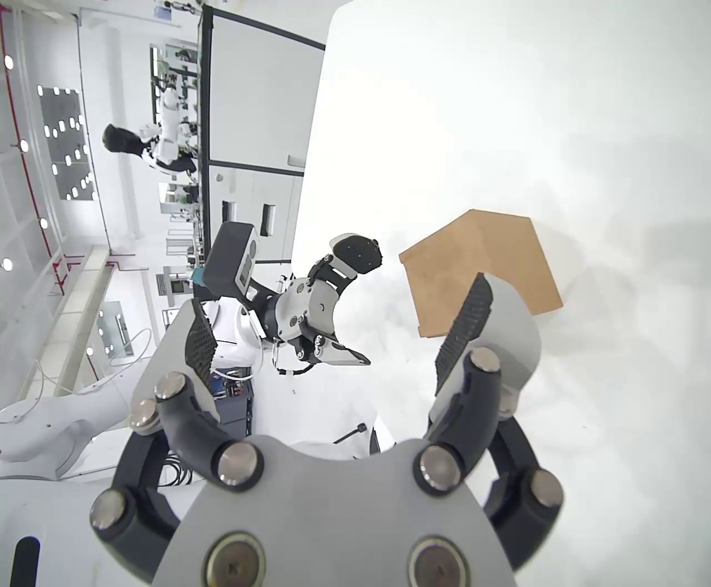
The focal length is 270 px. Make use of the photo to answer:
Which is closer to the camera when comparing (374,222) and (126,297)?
(374,222)

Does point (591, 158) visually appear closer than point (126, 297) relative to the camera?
Yes

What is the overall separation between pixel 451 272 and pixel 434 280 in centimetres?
1.8

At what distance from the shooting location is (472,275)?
0.185 m

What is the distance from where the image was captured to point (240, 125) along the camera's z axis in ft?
2.401

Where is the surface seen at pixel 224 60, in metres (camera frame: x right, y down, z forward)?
(-0.290, -0.569, 0.639)

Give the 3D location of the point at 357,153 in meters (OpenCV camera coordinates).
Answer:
(0.027, -0.228, 0.449)

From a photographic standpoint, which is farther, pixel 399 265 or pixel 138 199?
pixel 138 199

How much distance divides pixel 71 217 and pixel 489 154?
7.278m

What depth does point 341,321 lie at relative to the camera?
534mm

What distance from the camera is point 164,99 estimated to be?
1.464 m

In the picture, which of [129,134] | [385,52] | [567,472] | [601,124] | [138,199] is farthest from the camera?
[138,199]

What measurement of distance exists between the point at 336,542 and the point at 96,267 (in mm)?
7335

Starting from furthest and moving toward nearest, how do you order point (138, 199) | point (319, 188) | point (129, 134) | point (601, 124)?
point (138, 199) → point (129, 134) → point (319, 188) → point (601, 124)

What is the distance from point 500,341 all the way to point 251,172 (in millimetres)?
886

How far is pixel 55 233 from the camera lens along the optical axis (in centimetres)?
492.6

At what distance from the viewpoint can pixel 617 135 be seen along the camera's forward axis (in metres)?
0.161

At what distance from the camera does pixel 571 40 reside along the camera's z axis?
6.93 inches

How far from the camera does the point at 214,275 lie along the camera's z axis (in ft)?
0.747

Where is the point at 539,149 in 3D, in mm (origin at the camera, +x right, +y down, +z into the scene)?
(166, -115, 208)

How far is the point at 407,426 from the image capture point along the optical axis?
378 mm

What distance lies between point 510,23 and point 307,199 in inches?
19.02

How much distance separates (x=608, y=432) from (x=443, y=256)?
177 millimetres
